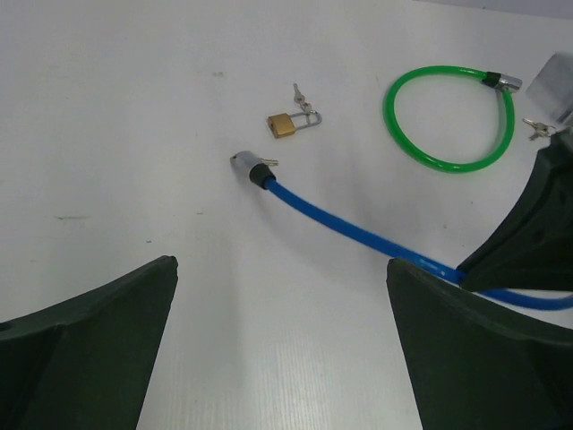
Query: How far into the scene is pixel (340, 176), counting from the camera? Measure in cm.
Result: approximately 44.5 cm
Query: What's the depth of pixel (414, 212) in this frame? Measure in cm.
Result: approximately 44.5 cm
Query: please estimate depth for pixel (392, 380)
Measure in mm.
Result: approximately 362 mm
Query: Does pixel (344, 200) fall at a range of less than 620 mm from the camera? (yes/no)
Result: yes
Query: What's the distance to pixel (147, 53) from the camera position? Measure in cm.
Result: approximately 46.3 cm
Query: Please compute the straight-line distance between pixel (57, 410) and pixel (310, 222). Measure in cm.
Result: approximately 34.9 cm
